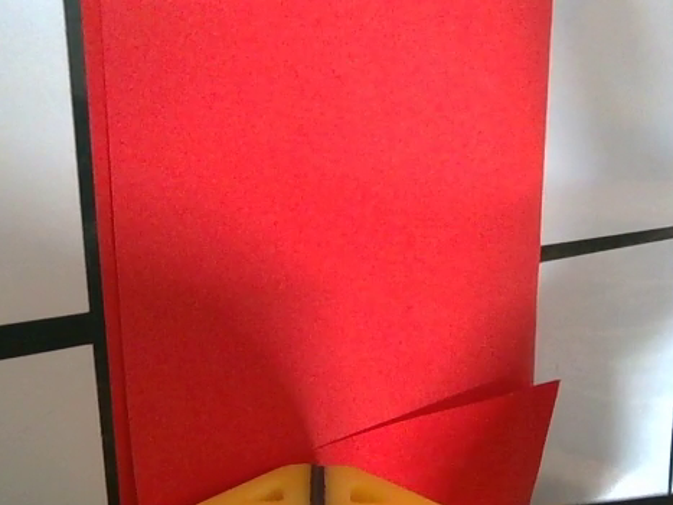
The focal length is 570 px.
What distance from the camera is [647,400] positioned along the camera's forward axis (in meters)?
0.189

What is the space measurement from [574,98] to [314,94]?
82 mm

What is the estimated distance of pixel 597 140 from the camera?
0.498 ft

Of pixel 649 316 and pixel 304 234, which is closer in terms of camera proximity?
pixel 304 234

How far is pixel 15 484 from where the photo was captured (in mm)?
63

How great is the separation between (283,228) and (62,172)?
0.032 m

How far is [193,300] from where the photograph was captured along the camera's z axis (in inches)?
3.05

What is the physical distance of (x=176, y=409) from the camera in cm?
7.7

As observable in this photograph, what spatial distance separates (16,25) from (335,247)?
0.053 m

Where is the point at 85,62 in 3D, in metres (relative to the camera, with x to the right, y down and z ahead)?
(-0.030, -0.022, 0.067)

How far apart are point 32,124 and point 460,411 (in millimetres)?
94

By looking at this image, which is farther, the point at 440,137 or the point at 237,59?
the point at 440,137

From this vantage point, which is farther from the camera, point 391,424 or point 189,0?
point 391,424

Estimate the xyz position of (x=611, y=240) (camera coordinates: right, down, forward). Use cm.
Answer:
(7.7, -0.3, 16.2)

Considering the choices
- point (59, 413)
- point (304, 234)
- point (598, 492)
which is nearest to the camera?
point (59, 413)

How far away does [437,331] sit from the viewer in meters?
0.112

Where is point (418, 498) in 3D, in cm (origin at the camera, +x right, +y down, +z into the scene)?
(1.1, 3.4, 7.6)

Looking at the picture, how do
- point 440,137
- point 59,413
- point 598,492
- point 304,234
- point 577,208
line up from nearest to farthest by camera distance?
point 59,413, point 304,234, point 440,137, point 577,208, point 598,492

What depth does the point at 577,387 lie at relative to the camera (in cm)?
15.5

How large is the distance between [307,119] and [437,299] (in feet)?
0.145

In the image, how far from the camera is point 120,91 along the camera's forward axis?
0.070 metres

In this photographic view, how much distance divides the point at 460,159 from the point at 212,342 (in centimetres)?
6.2

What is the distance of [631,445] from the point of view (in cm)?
18.4
